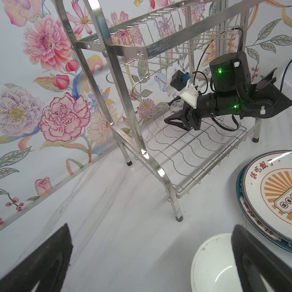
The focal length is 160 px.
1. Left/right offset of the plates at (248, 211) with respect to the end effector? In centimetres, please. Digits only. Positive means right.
19.3
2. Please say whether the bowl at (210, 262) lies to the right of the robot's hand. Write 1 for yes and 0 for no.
1
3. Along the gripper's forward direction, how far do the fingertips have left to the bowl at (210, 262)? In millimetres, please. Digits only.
79
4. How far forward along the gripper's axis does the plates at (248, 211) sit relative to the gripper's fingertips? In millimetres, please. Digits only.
166
